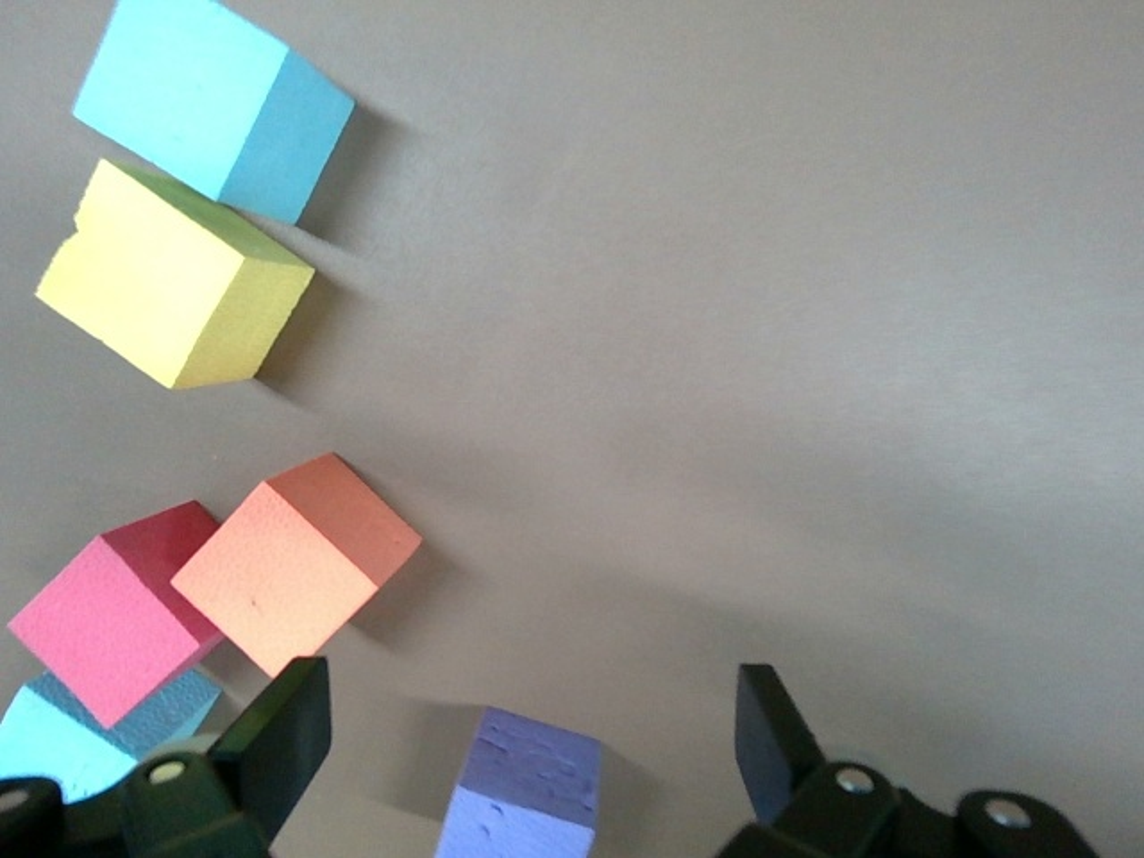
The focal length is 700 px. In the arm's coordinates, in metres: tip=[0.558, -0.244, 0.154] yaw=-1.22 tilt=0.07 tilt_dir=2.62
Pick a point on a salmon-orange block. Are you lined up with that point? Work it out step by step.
Salmon-orange block: pixel (295, 558)
Spot straight below the gripper: (573, 527)
Gap right in the image ≈ -0.103 m
Gap up in the image ≈ 0.004 m
Image right, in the arm's axes = (cos(yaw), sin(yaw)) = (cos(-1.22), sin(-1.22)) = (0.344, -0.939)
Image up, in the arm's axes = (-sin(yaw), cos(yaw)) = (0.939, 0.344)
Move = gap right · image right + gap up · image up = -0.103 · (0.344, -0.939) + 0.004 · (0.939, 0.344) = (-0.032, 0.098) m
New position = tip + move = (0.558, -0.244) + (-0.032, 0.098) = (0.526, -0.146) m
Distance to move = √((-0.032)² + 0.098²) = 0.103 m
Lined up (within 0.02 m)? 0.103 ≥ 0.02, so no
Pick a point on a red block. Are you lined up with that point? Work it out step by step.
Red block: pixel (108, 615)
Spot straight below the gripper: (573, 527)
Gap right in the image ≈ -0.186 m
Gap up in the image ≈ -0.021 m
Image right, in the arm's axes = (cos(yaw), sin(yaw)) = (cos(-1.22), sin(-1.22)) = (0.344, -0.939)
Image up, in the arm's axes = (-sin(yaw), cos(yaw)) = (0.939, 0.344)
Move = gap right · image right + gap up · image up = -0.186 · (0.344, -0.939) + (-0.021) · (0.939, 0.344) = (-0.084, 0.167) m
New position = tip + move = (0.558, -0.244) + (-0.084, 0.167) = (0.474, -0.077) m
Distance to move = √((-0.084)² + 0.167²) = 0.187 m
Lined up (within 0.02 m)? 0.187 ≥ 0.02, so no
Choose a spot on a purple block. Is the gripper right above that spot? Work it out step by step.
Purple block: pixel (524, 785)
Spot straight below the gripper: (573, 527)
Gap right in the image ≈ -0.020 m
Gap up in the image ≈ -0.102 m
Image right, in the arm's axes = (cos(yaw), sin(yaw)) = (cos(-1.22), sin(-1.22)) = (0.344, -0.939)
Image up, in the arm's axes = (-sin(yaw), cos(yaw)) = (0.939, 0.344)
Move = gap right · image right + gap up · image up = -0.020 · (0.344, -0.939) + (-0.102) · (0.939, 0.344) = (-0.103, -0.016) m
New position = tip + move = (0.558, -0.244) + (-0.103, -0.016) = (0.455, -0.260) m
Distance to move = √((-0.103)² + (-0.016)²) = 0.104 m
Lined up (within 0.02 m)? 0.104 ≥ 0.02, so no
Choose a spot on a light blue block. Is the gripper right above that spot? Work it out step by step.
Light blue block: pixel (217, 97)
Spot straight below the gripper: (573, 527)
Gap right in the image ≈ -0.116 m
Gap up in the image ≈ 0.171 m
Image right, in the arm's axes = (cos(yaw), sin(yaw)) = (cos(-1.22), sin(-1.22)) = (0.344, -0.939)
Image up, in the arm's axes = (-sin(yaw), cos(yaw)) = (0.939, 0.344)
Move = gap right · image right + gap up · image up = -0.116 · (0.344, -0.939) + 0.171 · (0.939, 0.344) = (0.121, 0.168) m
New position = tip + move = (0.558, -0.244) + (0.121, 0.168) = (0.679, -0.076) m
Distance to move = √(0.121² + 0.168²) = 0.207 m
Lined up (within 0.02 m)? 0.207 ≥ 0.02, so no
